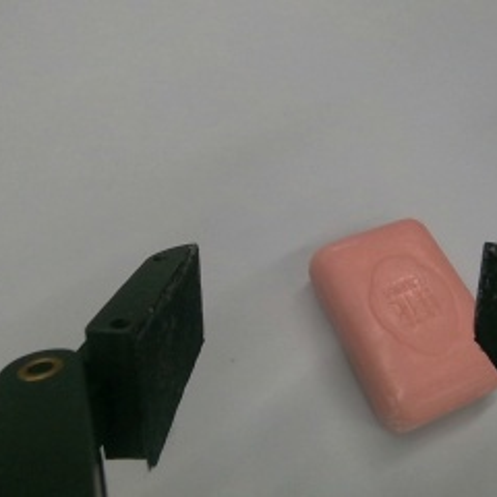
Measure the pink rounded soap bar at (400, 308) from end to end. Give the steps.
Actual span ≈ 7.5 cm
Endpoints: (363, 233), (452, 411)
Span in the image = √((452 − 363)² + (411 − 233)²) = 199 px
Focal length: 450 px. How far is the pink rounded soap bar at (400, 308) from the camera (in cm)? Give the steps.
Distance = focal length × actual span ÷ span in the image = 450 × 7.5 ÷ 199 = 17.0 cm
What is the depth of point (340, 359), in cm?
18.6
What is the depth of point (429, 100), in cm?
26.9
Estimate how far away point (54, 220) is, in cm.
21.6
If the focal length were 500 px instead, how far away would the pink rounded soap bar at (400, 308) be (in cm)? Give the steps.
Distance = focal length × actual span ÷ span in the image = 500 × 7.5 ÷ 199 = 18.8 cm
